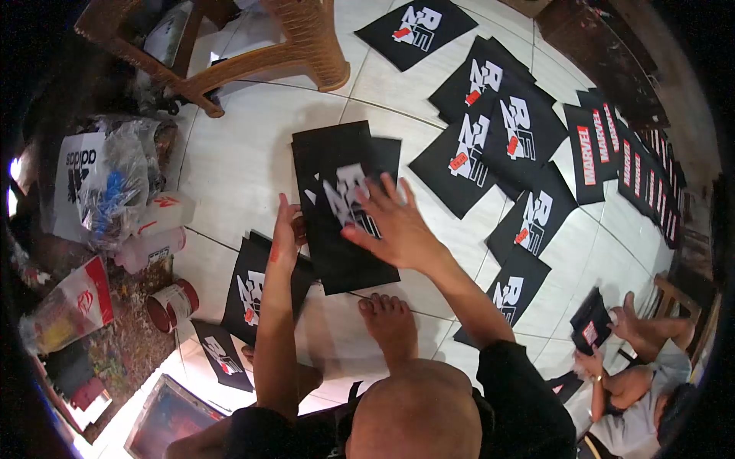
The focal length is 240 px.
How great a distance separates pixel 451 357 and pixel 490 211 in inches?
15.02

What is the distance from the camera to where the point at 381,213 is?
1.197ft

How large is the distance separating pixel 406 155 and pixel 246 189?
1.153 feet

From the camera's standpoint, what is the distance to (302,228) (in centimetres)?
46.0

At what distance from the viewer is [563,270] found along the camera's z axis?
48.8cm

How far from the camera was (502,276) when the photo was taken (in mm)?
493

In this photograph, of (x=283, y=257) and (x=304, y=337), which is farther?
(x=304, y=337)

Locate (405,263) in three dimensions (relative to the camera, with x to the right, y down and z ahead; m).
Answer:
(0.055, 0.044, 0.338)

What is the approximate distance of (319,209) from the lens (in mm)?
464

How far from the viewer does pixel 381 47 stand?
0.401 meters

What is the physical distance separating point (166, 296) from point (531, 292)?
94.7 centimetres

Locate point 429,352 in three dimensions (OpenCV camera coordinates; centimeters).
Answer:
(16.1, 30.7, 53.5)

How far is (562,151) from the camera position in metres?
0.418

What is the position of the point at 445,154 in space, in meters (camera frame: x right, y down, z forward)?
(0.160, -0.162, 0.447)

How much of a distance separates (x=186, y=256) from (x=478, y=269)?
74.5 centimetres

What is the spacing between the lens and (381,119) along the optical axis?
43.5cm

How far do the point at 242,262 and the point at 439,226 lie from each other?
44.3cm

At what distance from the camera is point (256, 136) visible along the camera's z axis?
1.474 feet

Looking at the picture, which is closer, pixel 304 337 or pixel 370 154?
pixel 370 154

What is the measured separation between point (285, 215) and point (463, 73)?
1.584 feet
